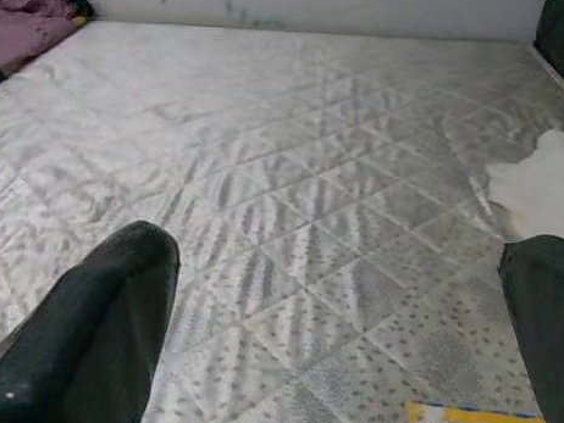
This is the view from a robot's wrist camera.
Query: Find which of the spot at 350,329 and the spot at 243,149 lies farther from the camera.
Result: spot at 243,149
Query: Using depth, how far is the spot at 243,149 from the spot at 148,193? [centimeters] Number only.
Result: 20.2
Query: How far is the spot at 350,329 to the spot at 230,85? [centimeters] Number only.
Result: 73.3
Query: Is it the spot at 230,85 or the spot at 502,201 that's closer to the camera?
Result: spot at 502,201
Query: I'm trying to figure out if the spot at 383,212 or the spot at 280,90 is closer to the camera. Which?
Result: spot at 383,212
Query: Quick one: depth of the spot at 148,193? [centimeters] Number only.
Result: 81.6
